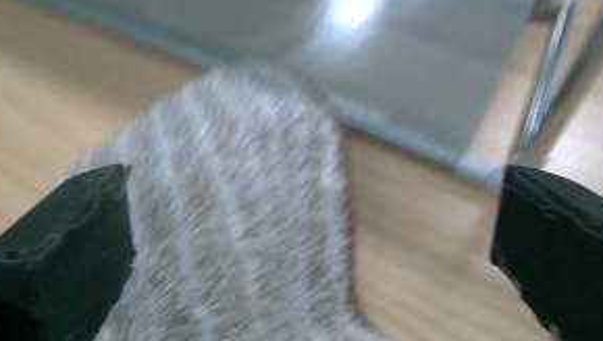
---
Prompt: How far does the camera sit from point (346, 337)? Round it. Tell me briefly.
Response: The distance from the camera to point (346, 337) is 15 cm.

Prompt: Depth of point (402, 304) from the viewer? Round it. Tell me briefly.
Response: Point (402, 304) is at a depth of 17 cm.

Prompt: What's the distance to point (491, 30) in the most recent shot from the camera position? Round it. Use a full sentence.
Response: Relative to the camera, point (491, 30) in the most recent shot sits at a depth of 33 cm.

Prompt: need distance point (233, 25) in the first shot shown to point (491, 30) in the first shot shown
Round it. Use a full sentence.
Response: A string stretched from point (233, 25) in the first shot shown to point (491, 30) in the first shot shown would measure 18 cm.

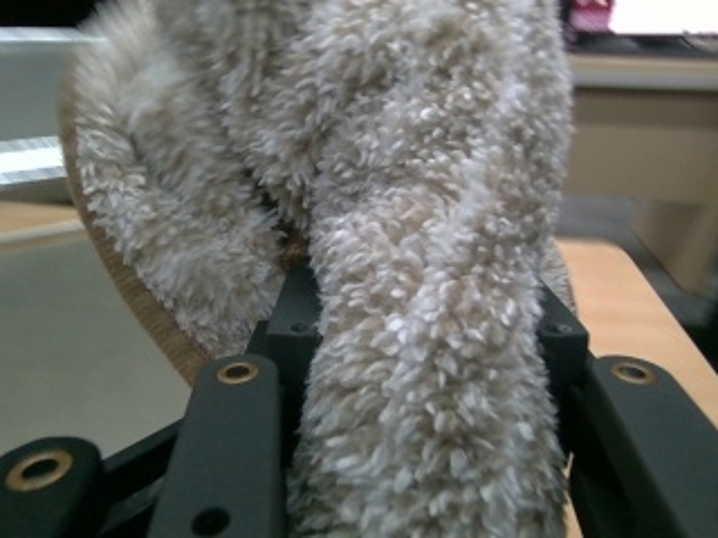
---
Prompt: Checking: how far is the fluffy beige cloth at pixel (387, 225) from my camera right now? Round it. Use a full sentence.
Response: The fluffy beige cloth at pixel (387, 225) appears at a camera distance of 8 cm.

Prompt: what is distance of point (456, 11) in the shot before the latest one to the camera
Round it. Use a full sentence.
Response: Measured from the camera, point (456, 11) in the shot before the latest one is 35 cm away.

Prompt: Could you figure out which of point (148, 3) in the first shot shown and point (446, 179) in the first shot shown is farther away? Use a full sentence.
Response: In terms of distance to the camera, between point (148, 3) in the first shot shown and point (446, 179) in the first shot shown the larger belongs to point (148, 3) in the first shot shown.

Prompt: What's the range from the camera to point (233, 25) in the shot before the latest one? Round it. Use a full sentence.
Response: Point (233, 25) in the shot before the latest one sits 31 cm from the camera.

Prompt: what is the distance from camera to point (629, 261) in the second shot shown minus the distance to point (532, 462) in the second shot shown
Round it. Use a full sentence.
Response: With point (532, 462) in the second shot shown set to zero depth, point (629, 261) in the second shot shown sits at 42 cm.

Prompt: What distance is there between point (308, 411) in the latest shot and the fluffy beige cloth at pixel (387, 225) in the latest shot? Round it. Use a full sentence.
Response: Measured point to point, point (308, 411) in the latest shot and the fluffy beige cloth at pixel (387, 225) in the latest shot are 3 cm apart.

